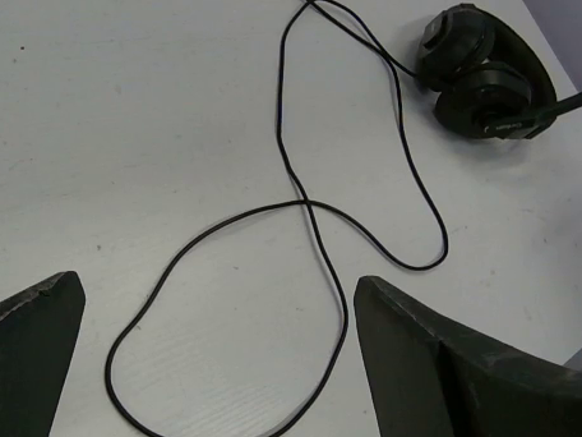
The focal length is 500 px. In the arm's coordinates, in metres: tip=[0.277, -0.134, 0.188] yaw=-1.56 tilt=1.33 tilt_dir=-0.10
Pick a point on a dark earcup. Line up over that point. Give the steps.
Dark earcup: at (492, 91)
Spot straight below the gripper: (99, 366)
Offset right in the image ≈ 0.309 m
Offset up in the image ≈ 0.257 m
Image right, in the arm's axes = (cos(yaw), sin(yaw)) = (cos(-1.56), sin(-1.56)) = (0.011, -1.000)
Image up, in the arm's axes = (-sin(yaw), cos(yaw)) = (1.000, 0.011)
Move = offset right · image right + offset up · image up = 0.309 · (0.011, -1.000) + 0.257 · (1.000, 0.011) = (0.260, -0.306) m
Target = tip + move = (0.277, -0.134) + (0.260, -0.306) = (0.537, -0.440) m
Length of the move = √(0.260² + (-0.306)²) = 0.402 m
Lined up before moving (within 0.02 m)? 0.402 ≥ 0.02, so no
